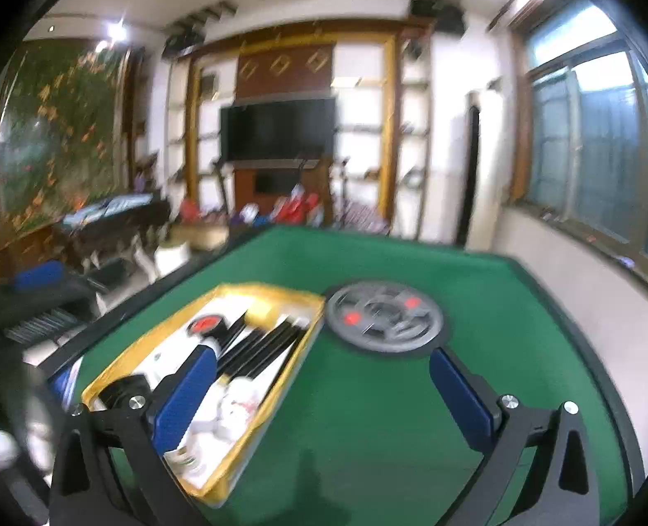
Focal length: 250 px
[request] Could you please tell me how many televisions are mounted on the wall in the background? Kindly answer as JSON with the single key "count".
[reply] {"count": 1}
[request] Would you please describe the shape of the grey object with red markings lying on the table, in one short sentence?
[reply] The grey object is round, like a flat disc.
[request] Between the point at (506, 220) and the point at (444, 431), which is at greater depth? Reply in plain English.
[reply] Of the point at (506, 220) and the point at (444, 431), the one with the larger depth is the point at (506, 220).
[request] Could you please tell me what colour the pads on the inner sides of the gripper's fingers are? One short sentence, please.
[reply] The pads on the gripper's fingers are blue.
